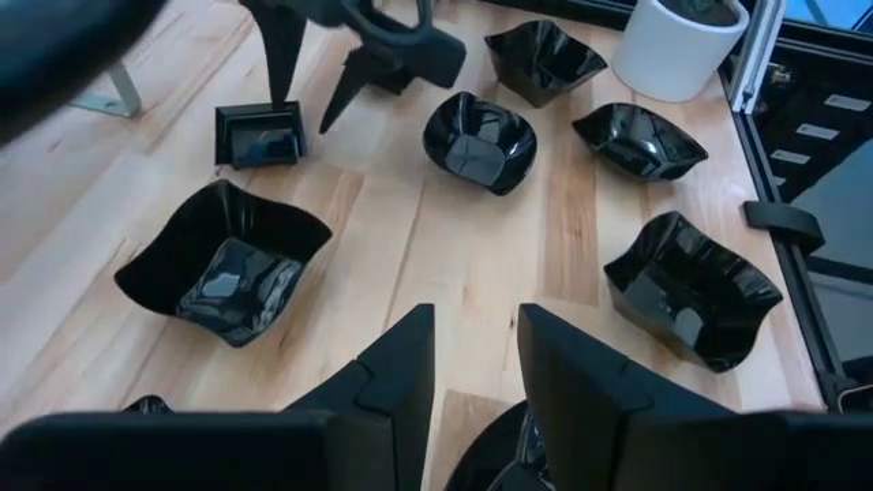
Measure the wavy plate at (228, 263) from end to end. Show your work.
Real size ≈ 8.2 cm
Opposite edges: (167, 221), (287, 300)
Size in pixels = √((287 − 167)² + (300 − 221)²) = 144 px
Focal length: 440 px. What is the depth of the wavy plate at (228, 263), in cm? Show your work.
Depth = focal length × real size ÷ size in pixels = 440 × 8.2 ÷ 144 = 25.1 cm
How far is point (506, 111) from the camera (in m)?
0.352
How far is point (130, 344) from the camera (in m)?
0.244
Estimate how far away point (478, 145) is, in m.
0.344
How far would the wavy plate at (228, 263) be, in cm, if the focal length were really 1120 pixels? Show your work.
Depth = focal length × real size ÷ size in pixels = 1120 × 8.2 ÷ 144 = 63.8 cm
